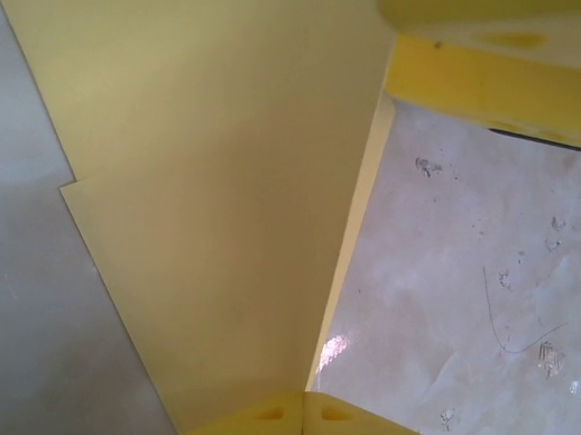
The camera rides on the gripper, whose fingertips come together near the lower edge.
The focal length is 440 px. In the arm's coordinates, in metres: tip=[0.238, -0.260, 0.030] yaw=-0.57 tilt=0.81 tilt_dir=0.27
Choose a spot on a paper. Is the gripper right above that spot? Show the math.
Paper: pixel (218, 204)
Going straight down, the gripper lands at: (265, 401)
Offset right in the image ≈ -0.013 m
Offset up in the image ≈ 0.046 m
Image right, in the arm's axes = (cos(yaw), sin(yaw)) = (cos(-0.57), sin(-0.57)) = (0.842, -0.540)
Image up, in the arm's axes = (-sin(yaw), cos(yaw)) = (0.540, 0.842)
Move = offset right × image right + offset up × image up = -0.013 × (0.842, -0.540) + 0.046 × (0.540, 0.842) = (0.014, 0.046) m
Goal = tip + move = (0.238, -0.260) + (0.014, 0.046) = (0.252, -0.214) m
Length of the move = √(0.014² + 0.046²) = 0.048 m
Lined up (within 0.02 m)? 0.048 ≥ 0.02, so no
